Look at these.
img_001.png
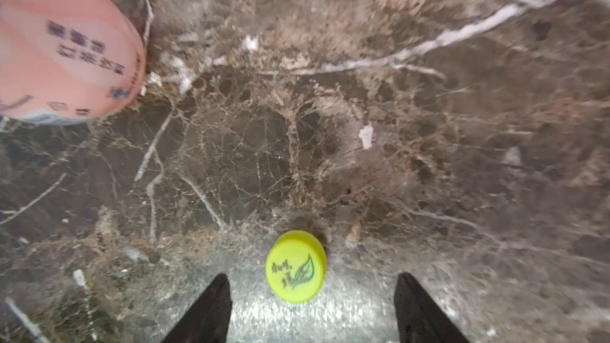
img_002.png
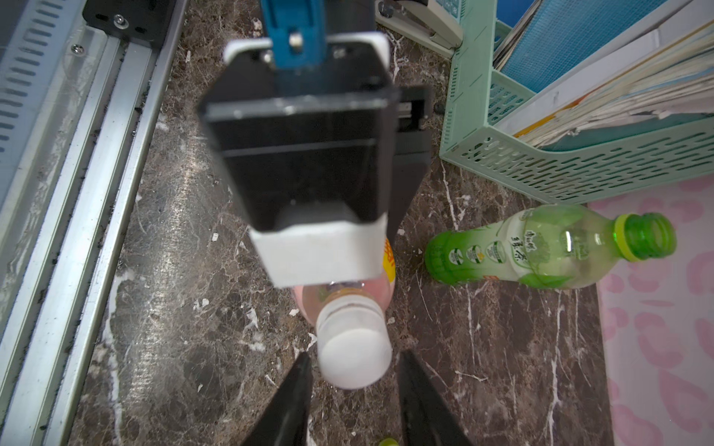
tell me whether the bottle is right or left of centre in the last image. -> right
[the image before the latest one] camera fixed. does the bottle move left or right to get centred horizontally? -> right
